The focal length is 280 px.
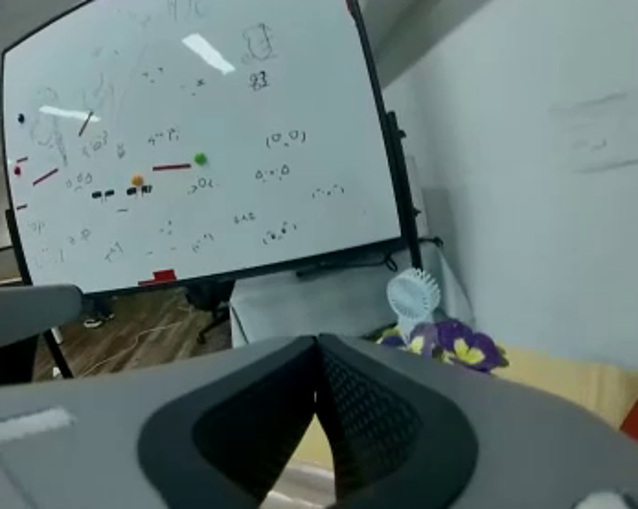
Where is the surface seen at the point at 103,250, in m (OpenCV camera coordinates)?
(-0.578, 0.013, 0.646)

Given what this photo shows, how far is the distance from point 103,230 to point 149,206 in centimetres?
16.3

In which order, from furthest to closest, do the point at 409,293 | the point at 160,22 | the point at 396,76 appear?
the point at 396,76, the point at 160,22, the point at 409,293

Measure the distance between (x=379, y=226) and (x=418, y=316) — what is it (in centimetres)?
32.0

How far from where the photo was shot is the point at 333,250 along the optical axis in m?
0.671

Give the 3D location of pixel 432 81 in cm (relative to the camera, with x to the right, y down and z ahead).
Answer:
(33.3, -48.4, 65.8)

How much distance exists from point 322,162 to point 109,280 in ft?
2.160

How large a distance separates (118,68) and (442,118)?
903 mm

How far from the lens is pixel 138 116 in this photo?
0.557 meters

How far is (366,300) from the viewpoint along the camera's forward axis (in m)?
0.762

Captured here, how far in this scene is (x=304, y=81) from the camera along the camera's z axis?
0.556 metres

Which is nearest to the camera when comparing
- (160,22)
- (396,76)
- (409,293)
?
(409,293)

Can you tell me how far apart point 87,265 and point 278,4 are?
2.843 ft

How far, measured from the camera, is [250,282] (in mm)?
780

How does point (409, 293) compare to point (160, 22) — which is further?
point (160, 22)

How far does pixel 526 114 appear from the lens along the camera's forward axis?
0.411 m

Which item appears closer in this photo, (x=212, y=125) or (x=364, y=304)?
(x=212, y=125)

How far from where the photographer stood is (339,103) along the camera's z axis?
22.59 inches

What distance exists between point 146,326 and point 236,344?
2.194 m

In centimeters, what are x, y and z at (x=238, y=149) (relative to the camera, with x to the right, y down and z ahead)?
(-19.0, -23.8, 59.4)

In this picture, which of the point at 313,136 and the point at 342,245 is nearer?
the point at 313,136

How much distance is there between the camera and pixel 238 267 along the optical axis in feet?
2.205

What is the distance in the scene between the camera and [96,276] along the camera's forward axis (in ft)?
2.183
